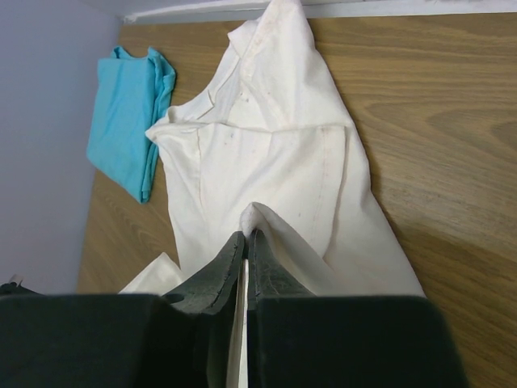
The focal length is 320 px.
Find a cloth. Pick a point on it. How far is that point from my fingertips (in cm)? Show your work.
Where the fingertips would meet: at (248, 237), depth ≈ 14.9 cm
Cloth: at (135, 85), depth ≈ 47.2 cm
Forward = object depth - fingertip depth = 47.2 - 14.9 = 32.3 cm
Right of the fingertips ≈ -18.0 cm
Down from the fingertips ≈ -18.4 cm
Straight-line distance = sqrt(forward^2 + right^2 + down^2) = sqrt(32.3^2 + (-18.0)^2 + (-18.4)^2) = 41.3 cm
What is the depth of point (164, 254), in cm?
43.0
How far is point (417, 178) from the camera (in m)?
0.204
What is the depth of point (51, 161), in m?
0.644
